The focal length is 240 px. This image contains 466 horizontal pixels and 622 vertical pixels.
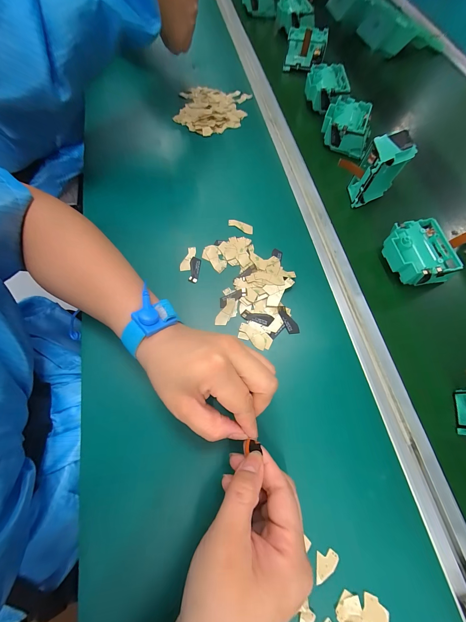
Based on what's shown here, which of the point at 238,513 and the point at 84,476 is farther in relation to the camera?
the point at 84,476

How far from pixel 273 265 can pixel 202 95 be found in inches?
14.30

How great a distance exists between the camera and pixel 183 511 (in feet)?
0.791

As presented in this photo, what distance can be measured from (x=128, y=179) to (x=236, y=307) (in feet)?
1.184

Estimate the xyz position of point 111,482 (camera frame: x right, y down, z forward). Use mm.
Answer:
(-129, 181, 253)

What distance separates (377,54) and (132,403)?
0.772m

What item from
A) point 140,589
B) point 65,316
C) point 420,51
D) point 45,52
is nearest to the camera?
point 140,589

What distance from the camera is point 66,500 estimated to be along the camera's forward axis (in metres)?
0.264

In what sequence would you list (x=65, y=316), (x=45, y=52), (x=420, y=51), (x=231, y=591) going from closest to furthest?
(x=231, y=591), (x=45, y=52), (x=65, y=316), (x=420, y=51)

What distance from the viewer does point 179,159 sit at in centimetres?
42.8

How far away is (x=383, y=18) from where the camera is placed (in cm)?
44.4

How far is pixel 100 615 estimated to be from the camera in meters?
0.203

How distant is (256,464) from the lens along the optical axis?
0.180m

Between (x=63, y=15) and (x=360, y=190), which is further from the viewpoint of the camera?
(x=360, y=190)

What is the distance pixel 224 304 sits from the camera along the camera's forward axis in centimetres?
28.7

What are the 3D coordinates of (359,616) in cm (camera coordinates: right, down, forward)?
(10.1, 24.4, 19.1)

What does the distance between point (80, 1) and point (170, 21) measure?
0.860ft

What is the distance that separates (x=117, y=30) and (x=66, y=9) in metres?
0.070

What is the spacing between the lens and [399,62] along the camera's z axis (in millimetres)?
495

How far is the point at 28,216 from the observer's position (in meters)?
0.241

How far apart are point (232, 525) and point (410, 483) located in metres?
0.187

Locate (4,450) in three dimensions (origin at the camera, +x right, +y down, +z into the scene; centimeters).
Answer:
(-19.5, 11.9, 20.3)
